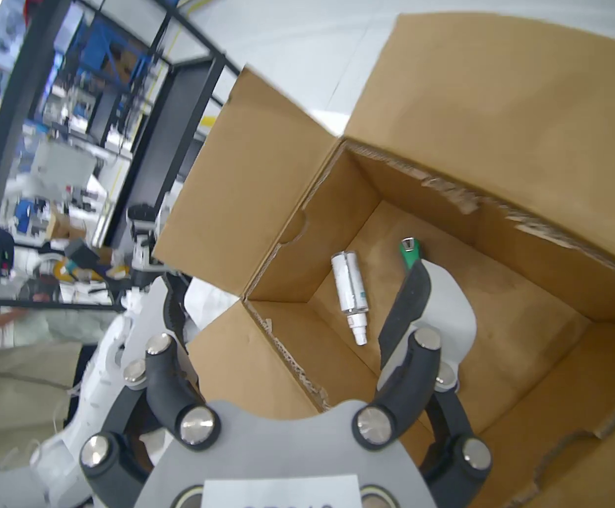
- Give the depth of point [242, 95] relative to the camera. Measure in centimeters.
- approximately 24.1 cm
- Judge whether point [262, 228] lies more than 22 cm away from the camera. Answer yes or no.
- yes
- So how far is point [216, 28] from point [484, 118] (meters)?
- approximately 3.301 m
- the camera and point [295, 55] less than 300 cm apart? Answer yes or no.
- yes
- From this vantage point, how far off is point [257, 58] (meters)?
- approximately 1.817 m
